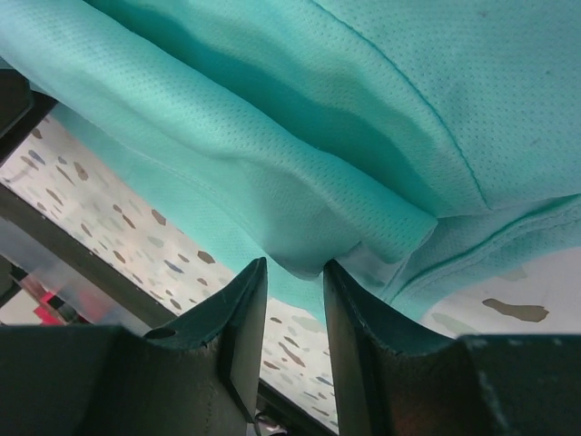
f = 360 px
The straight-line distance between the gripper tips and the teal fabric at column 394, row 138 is 7.1 cm.
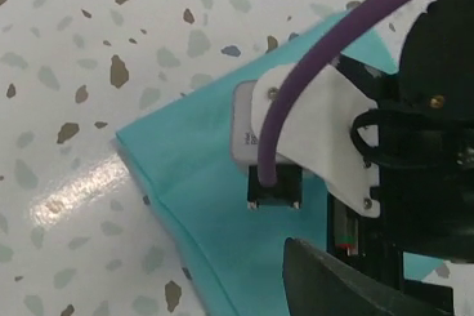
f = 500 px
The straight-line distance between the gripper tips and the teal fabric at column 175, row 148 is 22.1 cm.
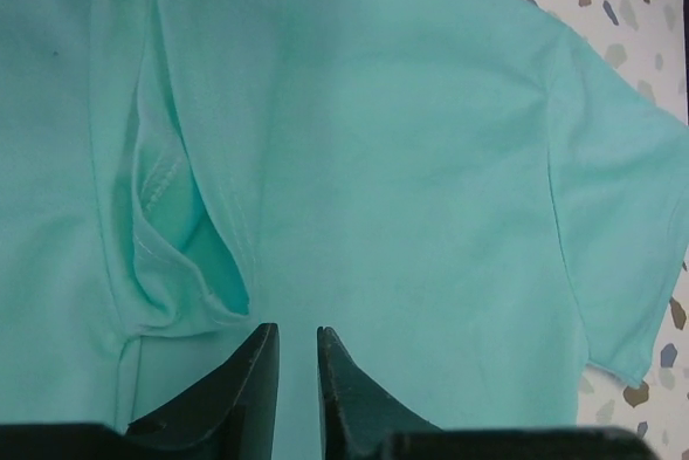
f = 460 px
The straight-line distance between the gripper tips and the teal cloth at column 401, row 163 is 11.1 cm.
